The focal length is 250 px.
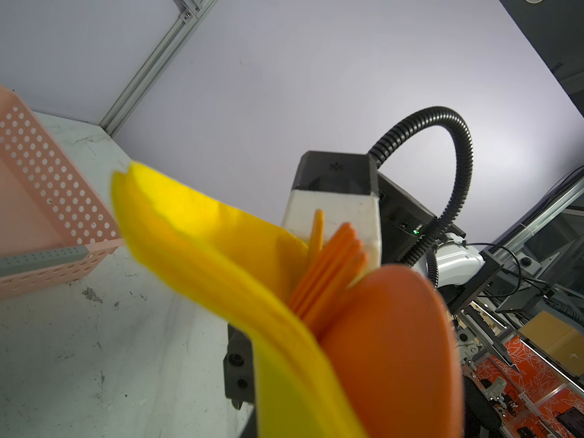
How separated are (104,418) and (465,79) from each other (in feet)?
3.010

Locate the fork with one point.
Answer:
(332,278)

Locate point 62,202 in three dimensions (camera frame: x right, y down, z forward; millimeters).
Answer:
(-333, -22, 374)

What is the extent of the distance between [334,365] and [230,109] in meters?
0.740

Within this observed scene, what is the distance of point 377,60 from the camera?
2.095 ft

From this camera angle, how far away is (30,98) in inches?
21.02

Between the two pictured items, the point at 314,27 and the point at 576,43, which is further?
the point at 576,43

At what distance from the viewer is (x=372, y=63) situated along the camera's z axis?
0.641m

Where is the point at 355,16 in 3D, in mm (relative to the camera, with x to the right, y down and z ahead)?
(167, -492, 627)

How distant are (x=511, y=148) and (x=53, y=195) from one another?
0.988 meters

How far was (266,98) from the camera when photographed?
68.6 cm

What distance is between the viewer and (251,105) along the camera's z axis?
0.694m

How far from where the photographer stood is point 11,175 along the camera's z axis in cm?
38.5

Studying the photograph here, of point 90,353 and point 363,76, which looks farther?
point 363,76

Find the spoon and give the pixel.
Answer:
(391, 341)

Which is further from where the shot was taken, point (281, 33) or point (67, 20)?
point (281, 33)

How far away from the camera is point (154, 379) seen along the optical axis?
33.9cm

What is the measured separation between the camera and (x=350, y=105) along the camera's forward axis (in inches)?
26.16

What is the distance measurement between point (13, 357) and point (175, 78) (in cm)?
67.1
